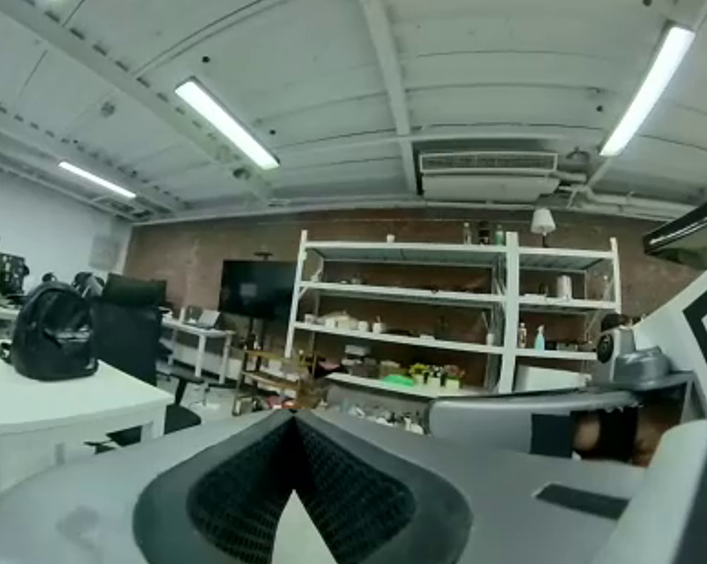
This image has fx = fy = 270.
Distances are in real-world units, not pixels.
Prompt: How far is the spot at (527, 205) away from the spot at (263, 174)?
Response: 3.19 m or so.

Prompt: Taking depth into account, what's the distance between the backpack near (53, 334) and the spot at (358, 190)?
Response: Estimated: 3.62 m.

Prompt: Please tell me the depth of the spot at (340, 345) as seen from the camera.
Response: I'd estimate 3.23 m.

Prompt: how about the spot at (263, 174), is it farther than 4.3 m from the camera
True or false?
Response: False

Prompt: Depth reading at the backpack near (53, 334)?
Response: It's roughly 0.51 m from the lens.

